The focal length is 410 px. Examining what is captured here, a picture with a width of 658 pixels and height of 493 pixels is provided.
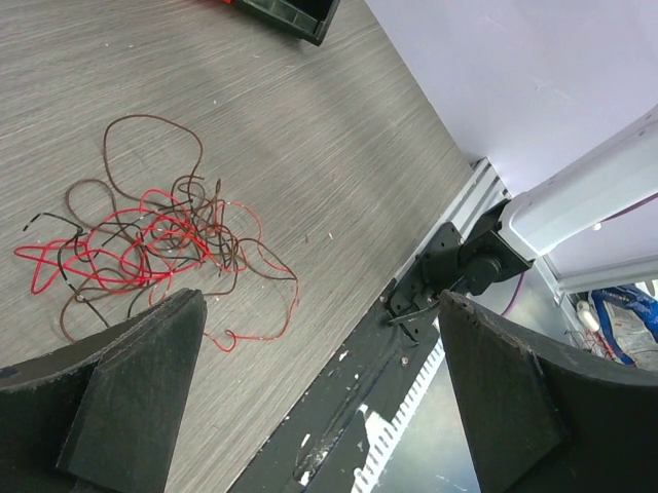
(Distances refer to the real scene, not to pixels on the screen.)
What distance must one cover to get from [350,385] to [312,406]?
2.06 inches

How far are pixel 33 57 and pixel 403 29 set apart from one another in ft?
1.800

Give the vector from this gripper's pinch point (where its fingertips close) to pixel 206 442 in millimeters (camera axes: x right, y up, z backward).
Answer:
(-100, -144, -187)

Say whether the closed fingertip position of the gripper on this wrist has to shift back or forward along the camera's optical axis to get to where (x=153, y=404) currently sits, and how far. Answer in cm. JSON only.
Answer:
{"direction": "back", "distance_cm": 4.5}

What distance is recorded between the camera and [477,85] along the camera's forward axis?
67.7 cm

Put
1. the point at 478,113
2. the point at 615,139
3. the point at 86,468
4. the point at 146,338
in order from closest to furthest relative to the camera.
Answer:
the point at 86,468, the point at 146,338, the point at 615,139, the point at 478,113

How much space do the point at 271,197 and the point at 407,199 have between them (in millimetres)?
225

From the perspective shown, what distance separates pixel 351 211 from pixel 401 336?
0.167 metres

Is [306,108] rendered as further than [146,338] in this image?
Yes

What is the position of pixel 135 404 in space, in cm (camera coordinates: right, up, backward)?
(-4.6, -3.7, -9.4)

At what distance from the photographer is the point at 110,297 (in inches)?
12.66

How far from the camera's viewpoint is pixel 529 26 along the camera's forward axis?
588mm

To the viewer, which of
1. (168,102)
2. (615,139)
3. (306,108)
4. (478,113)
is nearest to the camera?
(615,139)

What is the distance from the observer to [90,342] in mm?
92

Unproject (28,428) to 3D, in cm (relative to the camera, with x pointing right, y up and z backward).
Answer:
(-4.6, -2.7, -6.1)

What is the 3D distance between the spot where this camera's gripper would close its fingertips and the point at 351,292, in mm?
325

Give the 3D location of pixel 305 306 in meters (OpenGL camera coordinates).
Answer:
(-0.026, -0.062, -0.430)

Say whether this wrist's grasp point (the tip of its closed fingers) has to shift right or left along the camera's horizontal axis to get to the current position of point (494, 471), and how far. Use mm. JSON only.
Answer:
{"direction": "right", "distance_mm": 45}

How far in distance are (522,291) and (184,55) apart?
626mm

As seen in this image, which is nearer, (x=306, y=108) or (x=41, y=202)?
(x=41, y=202)

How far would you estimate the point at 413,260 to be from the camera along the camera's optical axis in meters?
0.554

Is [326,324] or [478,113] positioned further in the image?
[478,113]

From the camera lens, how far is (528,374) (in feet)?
0.275

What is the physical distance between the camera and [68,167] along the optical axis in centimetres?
32.7

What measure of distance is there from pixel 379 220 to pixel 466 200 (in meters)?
0.218

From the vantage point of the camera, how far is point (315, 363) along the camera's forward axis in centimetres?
41.8

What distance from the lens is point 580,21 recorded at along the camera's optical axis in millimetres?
553
